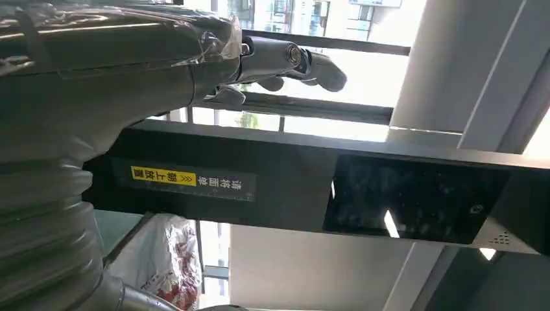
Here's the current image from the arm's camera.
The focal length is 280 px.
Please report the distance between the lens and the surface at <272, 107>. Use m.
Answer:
Around 1.88 m.
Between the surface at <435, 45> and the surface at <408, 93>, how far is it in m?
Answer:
Around 0.28 m.
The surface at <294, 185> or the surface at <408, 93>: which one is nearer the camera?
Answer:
The surface at <294, 185>.
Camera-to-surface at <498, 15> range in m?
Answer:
Around 1.43 m.
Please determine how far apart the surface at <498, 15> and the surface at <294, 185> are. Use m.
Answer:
Around 1.71 m.
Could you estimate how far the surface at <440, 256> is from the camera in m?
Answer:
Around 2.09 m.
